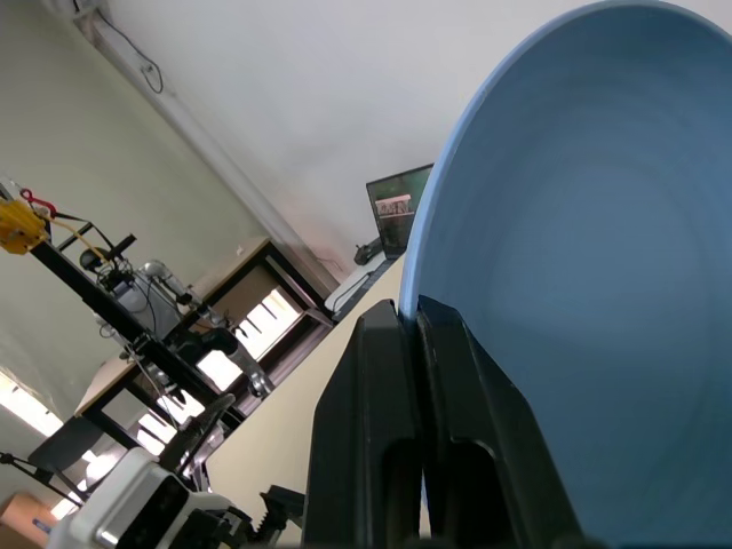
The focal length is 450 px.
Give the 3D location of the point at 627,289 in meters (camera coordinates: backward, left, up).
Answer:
(-0.146, -0.086, -0.005)

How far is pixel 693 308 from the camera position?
0.508 ft

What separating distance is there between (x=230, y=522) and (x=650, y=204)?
0.253 meters

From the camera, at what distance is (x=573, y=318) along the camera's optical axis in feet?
0.449

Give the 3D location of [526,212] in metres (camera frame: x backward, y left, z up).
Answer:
(-0.130, -0.048, 0.018)

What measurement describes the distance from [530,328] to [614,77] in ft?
0.260

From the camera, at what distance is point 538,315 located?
13.2cm

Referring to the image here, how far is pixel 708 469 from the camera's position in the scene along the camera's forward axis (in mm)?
145

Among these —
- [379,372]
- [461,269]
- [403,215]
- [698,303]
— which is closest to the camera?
[379,372]

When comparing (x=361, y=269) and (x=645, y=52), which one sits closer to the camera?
(x=645, y=52)

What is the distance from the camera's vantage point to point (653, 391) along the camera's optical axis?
149 millimetres

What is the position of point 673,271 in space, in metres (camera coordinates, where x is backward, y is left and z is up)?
(-0.153, -0.106, 0.002)

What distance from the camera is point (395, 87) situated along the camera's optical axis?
2.845 feet

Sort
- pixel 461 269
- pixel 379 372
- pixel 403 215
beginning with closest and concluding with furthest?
pixel 379 372
pixel 461 269
pixel 403 215

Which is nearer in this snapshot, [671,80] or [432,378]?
[432,378]

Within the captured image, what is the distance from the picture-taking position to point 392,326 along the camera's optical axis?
0.265 ft

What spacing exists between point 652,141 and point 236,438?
69.8cm

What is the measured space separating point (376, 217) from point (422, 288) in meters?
1.008

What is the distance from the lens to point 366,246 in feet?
4.031

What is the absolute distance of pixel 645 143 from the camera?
14.7 cm

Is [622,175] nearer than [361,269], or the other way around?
[622,175]

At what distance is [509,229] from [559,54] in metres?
0.046

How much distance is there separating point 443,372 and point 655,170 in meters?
0.127
